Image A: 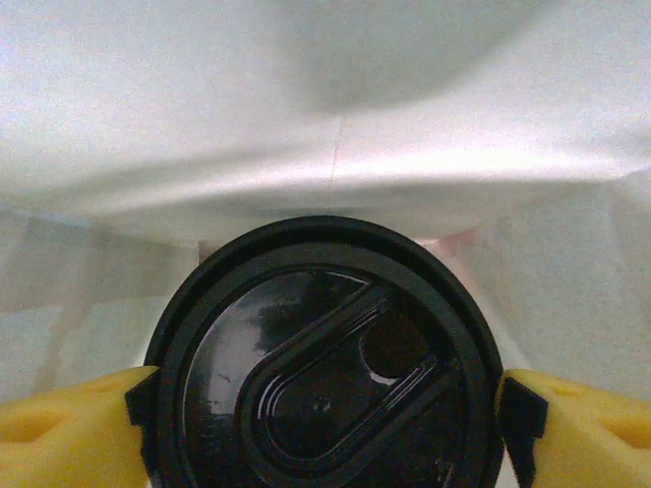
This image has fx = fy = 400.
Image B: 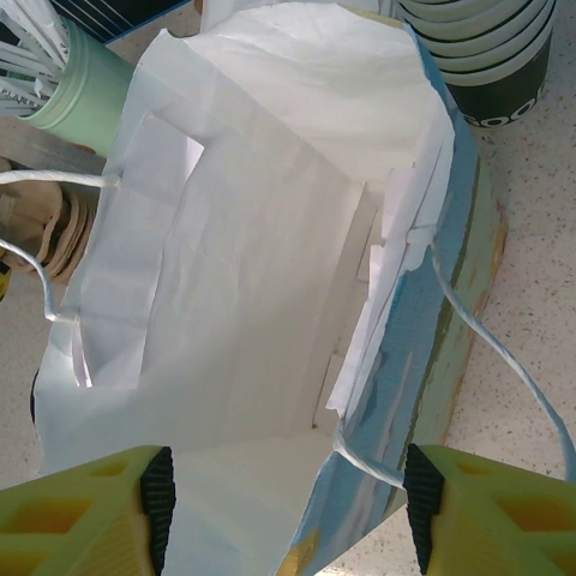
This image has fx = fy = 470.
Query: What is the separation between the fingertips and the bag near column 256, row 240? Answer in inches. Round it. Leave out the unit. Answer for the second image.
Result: 9
